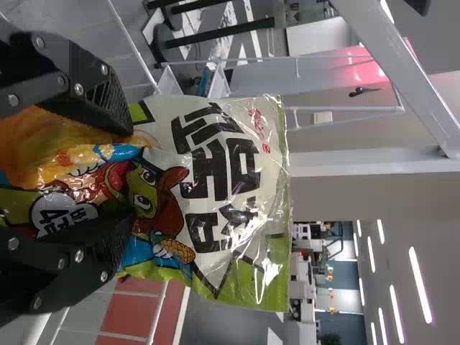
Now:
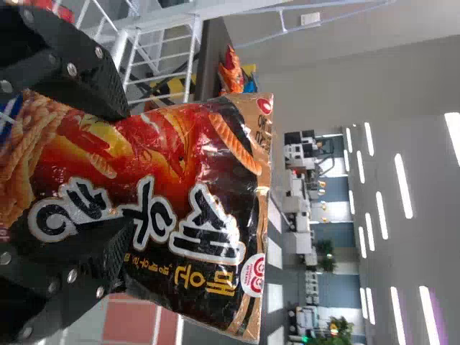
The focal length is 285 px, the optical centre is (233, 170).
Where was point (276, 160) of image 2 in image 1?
hidden
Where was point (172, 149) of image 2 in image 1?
moved
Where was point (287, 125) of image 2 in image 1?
[295, 214]
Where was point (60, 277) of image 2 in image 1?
on the gripper
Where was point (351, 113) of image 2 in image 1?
[363, 209]
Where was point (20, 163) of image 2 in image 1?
out of view
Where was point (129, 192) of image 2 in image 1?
moved
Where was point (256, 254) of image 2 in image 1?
moved
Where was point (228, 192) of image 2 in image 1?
moved
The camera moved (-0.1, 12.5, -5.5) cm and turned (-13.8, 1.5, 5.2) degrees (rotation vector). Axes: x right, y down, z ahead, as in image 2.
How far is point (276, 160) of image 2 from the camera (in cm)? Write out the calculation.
Match in image 1: hidden, so can't triangulate
Depth by eye ≈ 670.2 cm
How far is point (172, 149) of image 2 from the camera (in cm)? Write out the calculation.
Match in image 1: it moved, so can't triangulate
Depth by eye ≈ 15.5 cm
